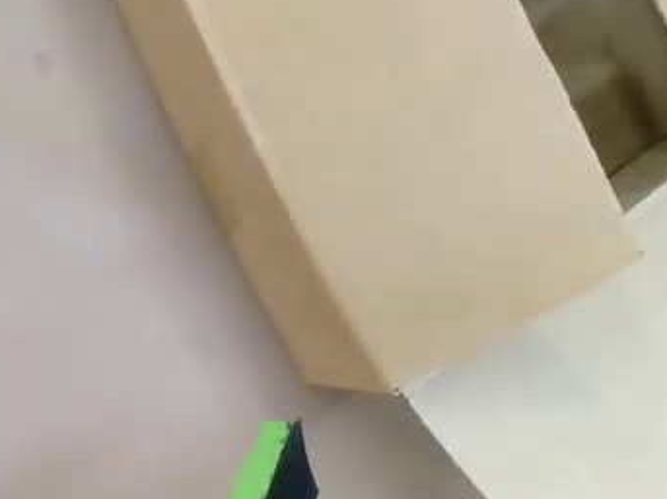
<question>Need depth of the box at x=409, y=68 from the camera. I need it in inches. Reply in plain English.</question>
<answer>The estimated depth of the box at x=409, y=68 from the camera is 10.9 in.</answer>
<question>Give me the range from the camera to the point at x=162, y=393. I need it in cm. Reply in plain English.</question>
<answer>The point at x=162, y=393 is at a depth of 36.0 cm.</answer>
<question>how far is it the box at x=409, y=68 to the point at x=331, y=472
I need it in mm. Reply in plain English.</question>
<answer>The box at x=409, y=68 and the point at x=331, y=472 are 230 mm apart.</answer>
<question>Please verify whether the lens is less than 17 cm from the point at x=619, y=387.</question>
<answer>No.</answer>
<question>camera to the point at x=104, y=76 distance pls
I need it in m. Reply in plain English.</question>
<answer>The point at x=104, y=76 is at a depth of 0.369 m.</answer>
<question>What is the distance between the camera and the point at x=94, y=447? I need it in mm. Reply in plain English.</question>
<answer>In camera coordinates, the point at x=94, y=447 has a depth of 342 mm.</answer>
